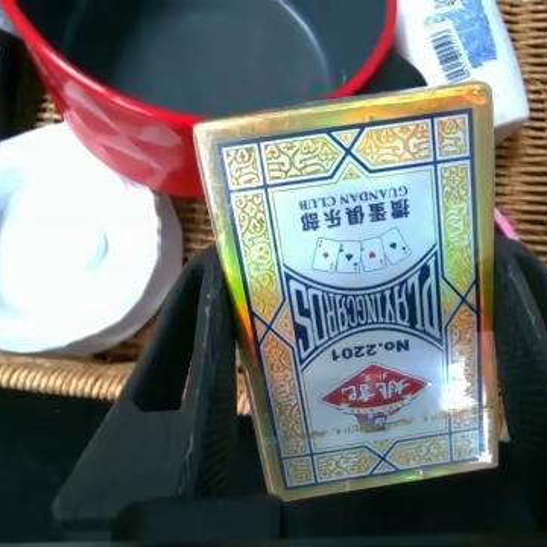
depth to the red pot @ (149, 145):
17 cm.
